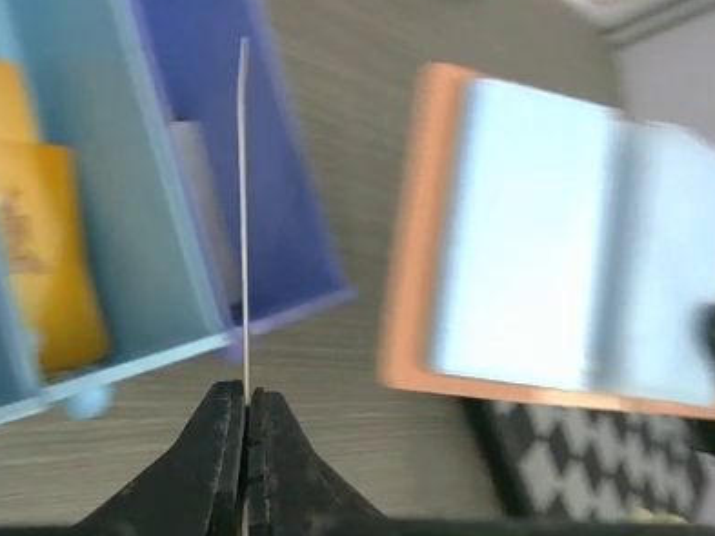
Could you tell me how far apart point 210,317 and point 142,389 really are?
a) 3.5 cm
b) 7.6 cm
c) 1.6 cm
b
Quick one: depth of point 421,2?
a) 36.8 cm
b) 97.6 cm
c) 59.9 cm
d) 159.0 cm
c
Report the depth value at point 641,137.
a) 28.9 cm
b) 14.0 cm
a
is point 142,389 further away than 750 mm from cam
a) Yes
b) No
b
